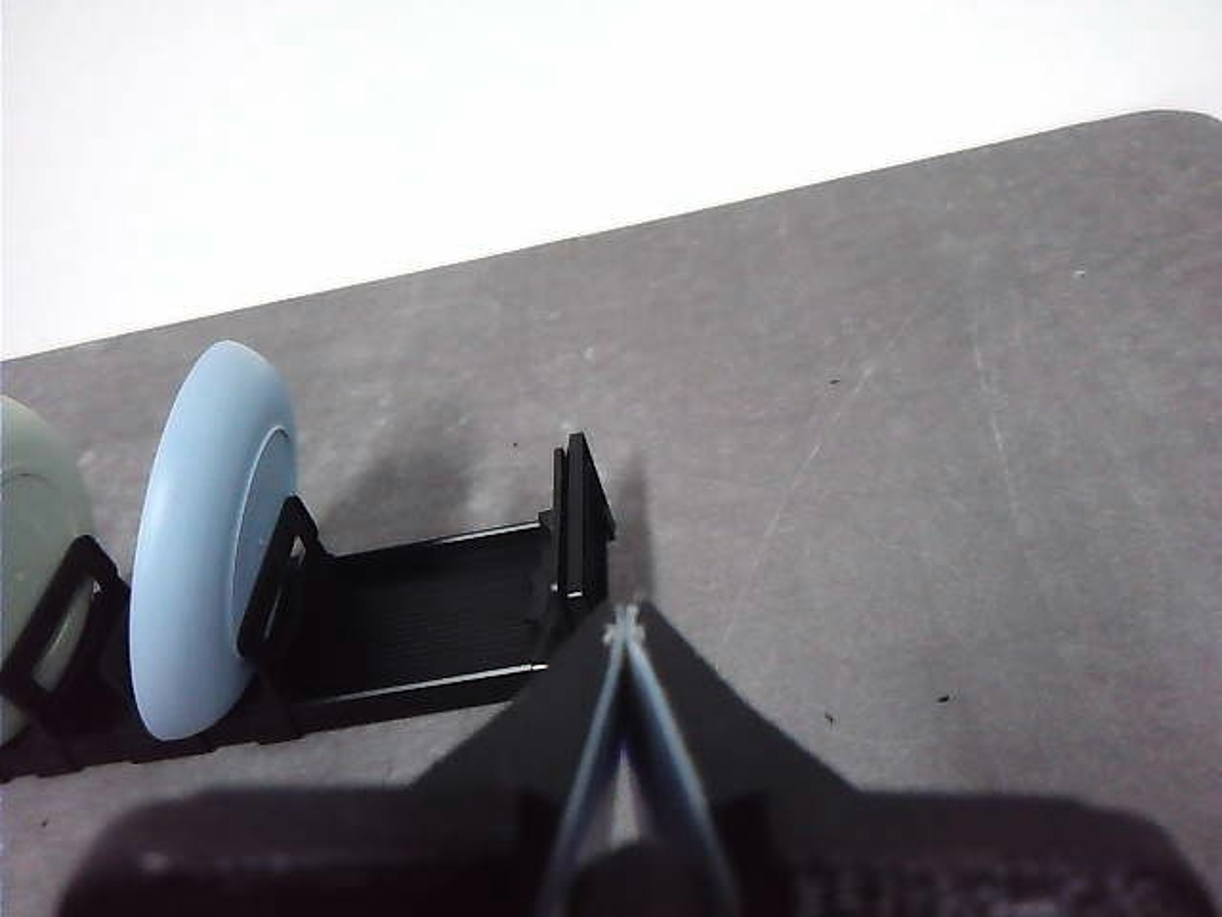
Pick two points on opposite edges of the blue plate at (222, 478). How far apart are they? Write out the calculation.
True span ≈ 18.2 cm
Opposite edges: (161, 738), (254, 352)
Span in pixels = √((254 − 161)² + (738 − 352)²) = 397 px
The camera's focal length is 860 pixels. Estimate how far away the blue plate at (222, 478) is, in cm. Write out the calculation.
Distance from the camera = focal length × true span / span in pixels = 860 × 18.2 / 397 = 39.4 cm
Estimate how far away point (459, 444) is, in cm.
62.5
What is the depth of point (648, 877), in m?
0.107
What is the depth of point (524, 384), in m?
0.659
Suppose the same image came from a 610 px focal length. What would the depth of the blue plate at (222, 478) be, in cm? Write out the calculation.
Distance from the camera = focal length × true span / span in pixels = 610 × 18.2 / 397 = 28.0 cm
